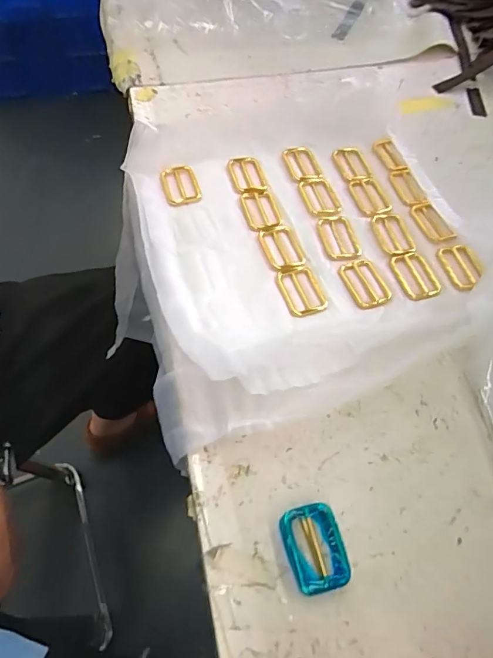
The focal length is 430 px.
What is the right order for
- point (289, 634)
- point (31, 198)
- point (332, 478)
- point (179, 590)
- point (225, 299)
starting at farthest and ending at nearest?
point (31, 198)
point (179, 590)
point (225, 299)
point (332, 478)
point (289, 634)

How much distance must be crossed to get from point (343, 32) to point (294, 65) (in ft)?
0.328

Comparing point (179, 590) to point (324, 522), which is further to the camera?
point (179, 590)

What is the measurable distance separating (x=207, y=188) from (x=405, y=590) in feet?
1.112

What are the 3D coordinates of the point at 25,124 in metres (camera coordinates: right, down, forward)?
(-0.943, -0.873, 1.847)

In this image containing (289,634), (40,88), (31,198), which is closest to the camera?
(289,634)

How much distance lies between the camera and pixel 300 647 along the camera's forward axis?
229mm

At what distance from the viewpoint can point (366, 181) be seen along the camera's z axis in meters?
0.412

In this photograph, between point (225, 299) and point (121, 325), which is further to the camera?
point (121, 325)

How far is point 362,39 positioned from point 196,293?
43.9 centimetres

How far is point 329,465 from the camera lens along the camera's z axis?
280 mm

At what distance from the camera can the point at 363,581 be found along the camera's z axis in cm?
24.6

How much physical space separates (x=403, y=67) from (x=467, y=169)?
0.182 meters

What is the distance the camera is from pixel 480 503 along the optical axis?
27.1 centimetres

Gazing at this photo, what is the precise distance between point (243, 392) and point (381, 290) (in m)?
0.147

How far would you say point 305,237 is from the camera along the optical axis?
0.372 meters

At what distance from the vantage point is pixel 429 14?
1.893 ft

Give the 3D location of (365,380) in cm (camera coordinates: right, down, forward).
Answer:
(7.9, 3.5, 28.8)

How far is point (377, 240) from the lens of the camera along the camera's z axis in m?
0.373

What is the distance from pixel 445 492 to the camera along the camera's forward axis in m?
0.273

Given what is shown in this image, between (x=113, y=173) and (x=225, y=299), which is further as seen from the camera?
(x=113, y=173)

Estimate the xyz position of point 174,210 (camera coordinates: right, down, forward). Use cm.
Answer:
(-6.3, -10.4, 37.9)

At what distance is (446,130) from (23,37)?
1728mm
